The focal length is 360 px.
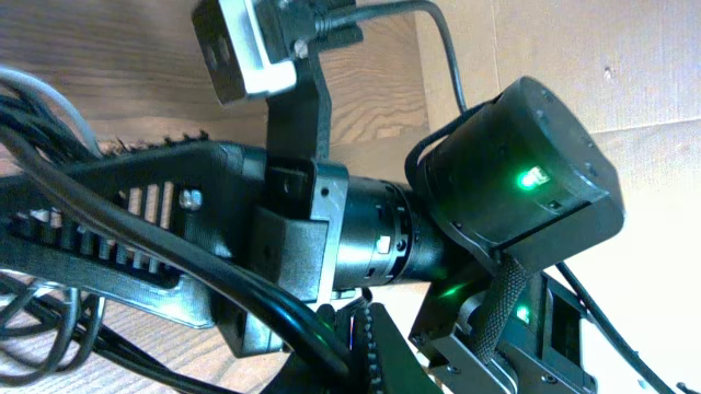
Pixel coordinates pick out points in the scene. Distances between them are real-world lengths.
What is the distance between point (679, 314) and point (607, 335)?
74.9 cm

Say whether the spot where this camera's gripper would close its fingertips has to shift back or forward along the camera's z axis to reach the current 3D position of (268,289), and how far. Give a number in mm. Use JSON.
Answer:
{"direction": "back", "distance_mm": 23}

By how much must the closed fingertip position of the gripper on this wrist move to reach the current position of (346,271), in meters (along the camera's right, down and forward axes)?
(-0.002, -0.002, 0.056)

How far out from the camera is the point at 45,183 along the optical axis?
8.6 cm

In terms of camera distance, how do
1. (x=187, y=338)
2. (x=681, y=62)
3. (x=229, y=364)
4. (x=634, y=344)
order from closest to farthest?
(x=187, y=338) → (x=229, y=364) → (x=681, y=62) → (x=634, y=344)

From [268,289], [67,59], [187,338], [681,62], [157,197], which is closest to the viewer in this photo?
[268,289]

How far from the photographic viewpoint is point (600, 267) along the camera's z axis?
2.484ft

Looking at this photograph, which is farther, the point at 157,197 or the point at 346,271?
the point at 346,271

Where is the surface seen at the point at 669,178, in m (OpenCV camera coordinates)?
(0.599, -0.035, 0.666)

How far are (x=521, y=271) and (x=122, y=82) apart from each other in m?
0.320

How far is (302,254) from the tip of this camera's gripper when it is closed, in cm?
2.9

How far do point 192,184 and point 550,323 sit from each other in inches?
7.03

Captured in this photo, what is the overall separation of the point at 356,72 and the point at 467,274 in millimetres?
490

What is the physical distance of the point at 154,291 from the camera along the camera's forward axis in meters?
0.112

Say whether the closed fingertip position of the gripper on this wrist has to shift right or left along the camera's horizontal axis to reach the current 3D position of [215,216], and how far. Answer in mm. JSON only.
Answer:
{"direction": "left", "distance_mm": 44}

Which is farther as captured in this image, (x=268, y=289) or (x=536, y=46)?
(x=536, y=46)

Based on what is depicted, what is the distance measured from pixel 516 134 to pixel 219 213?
0.107 meters

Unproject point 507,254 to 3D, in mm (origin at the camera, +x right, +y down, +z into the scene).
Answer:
(67, 25, 155)

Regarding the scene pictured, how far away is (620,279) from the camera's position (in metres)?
0.742

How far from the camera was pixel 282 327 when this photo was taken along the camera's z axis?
69 mm

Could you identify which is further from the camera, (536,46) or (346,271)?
(536,46)

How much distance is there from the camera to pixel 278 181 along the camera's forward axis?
0.125 m

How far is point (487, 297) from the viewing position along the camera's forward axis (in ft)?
0.524

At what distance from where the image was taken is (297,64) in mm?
139

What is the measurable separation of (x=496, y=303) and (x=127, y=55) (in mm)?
329

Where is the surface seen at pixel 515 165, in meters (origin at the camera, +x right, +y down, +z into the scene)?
(0.059, -0.012, 0.129)

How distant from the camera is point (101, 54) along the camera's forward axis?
0.276 meters
